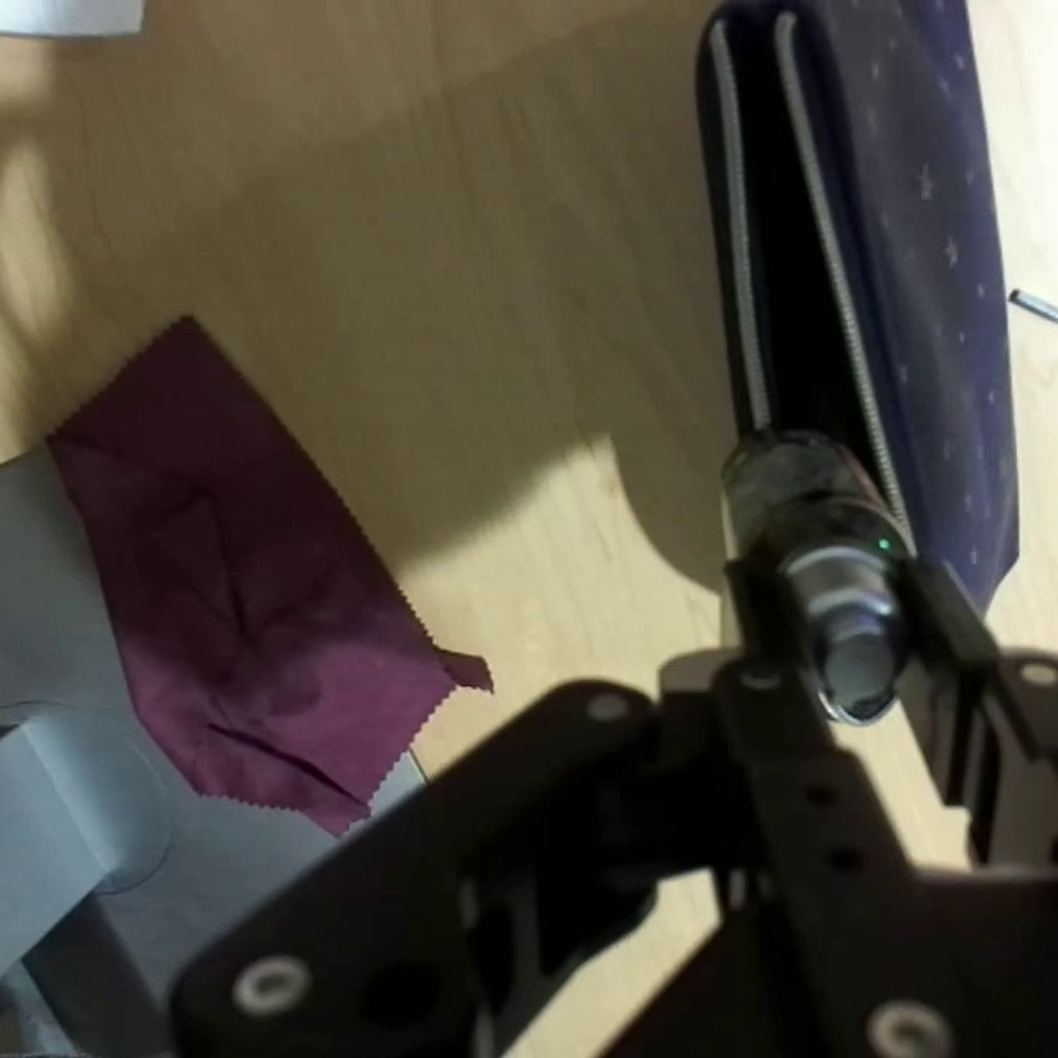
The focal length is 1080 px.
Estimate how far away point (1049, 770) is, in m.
0.10
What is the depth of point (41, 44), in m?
0.33
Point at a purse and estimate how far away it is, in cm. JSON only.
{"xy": [836, 78], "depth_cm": 19.5}
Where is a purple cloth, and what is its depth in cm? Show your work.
Location: (287, 670)
Endpoints: (77, 414), (383, 777)
Apparent size = √((383 - 77)² + (777 - 414)²) = 475 px
Physical size ≈ 16.4 cm
Depth = focal length × physical size / apparent size = 1080 × 16.4 / 475 = 37.3 cm
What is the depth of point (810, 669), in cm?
15.1
